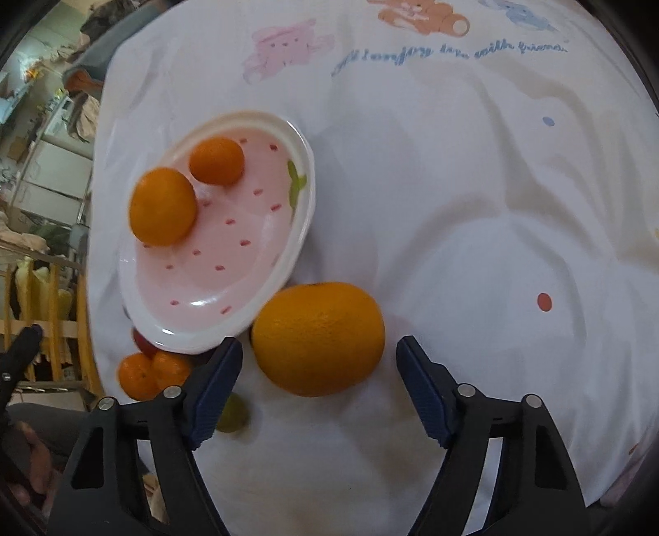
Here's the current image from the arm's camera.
Operator: If you extend the line from the small orange located at (216,161) through the large loose orange located at (319,325) beyond the large loose orange located at (319,325), does it keep heading right or left horizontally?
1. left 2. right
Robot: 2
Operator: If this scene were split into depth-ordered layers for compositing, would the layer for the small orange located at (216,161) sit below the layer for the large loose orange located at (319,325)?
1. no 2. yes
Robot: 2
Operator: If the large loose orange located at (319,325) and the small orange located at (216,161) got mixed up and traded places, where would the small orange located at (216,161) sit relative to the large loose orange located at (319,325) afterward, left or right?
1. left 2. right
Robot: 2
Operator: To touch the small orange located at (216,161), would the camera have to travel farther than the large loose orange located at (319,325) is from it?
1. no 2. yes
Robot: 2
